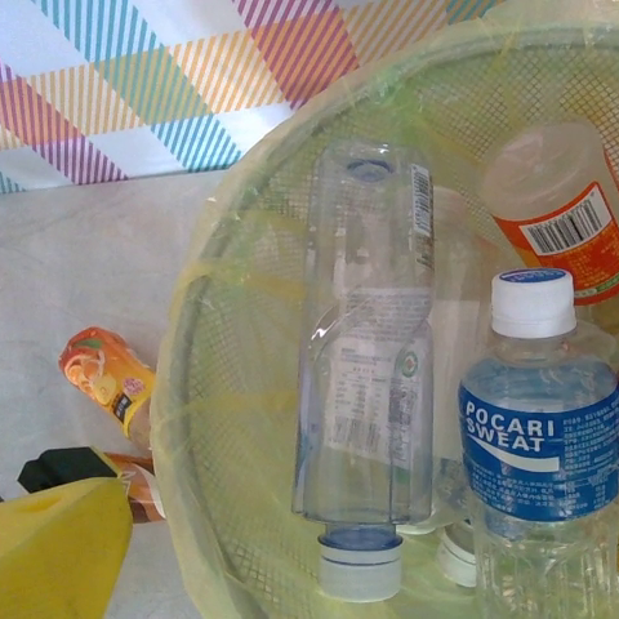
How much space is there between your fingertips and the bin seen at (223, 321)? Report lengths in cm. Use a full sentence.
The bin seen at (223, 321) is located 14.2 cm from the end effector's fingertips.

Tell me the sideways offset of the barcode seen at (564, 214) relative to the end effector. Report lengths in cm. Use a full sentence.
The side offset from the fingertips to the barcode seen at (564, 214) works out to 8.2 cm to the right.

If the hand keeps moving straight where it points, how far until the fingertips are level with the barcode seen at (564, 214)? Report lengths in cm. Use a full sentence.
Along where the gripper points, the separation between its tips and the barcode seen at (564, 214) is 14.9 cm.

For the gripper to line up with the barcode seen at (564, 214), what vertical move in the end effector's frame is needed? Report lengths in cm. Use a full sentence.
In the wrist camera image, the vertical offset of the barcode seen at (564, 214) from the gripper's pointing line is 1.3 cm up.

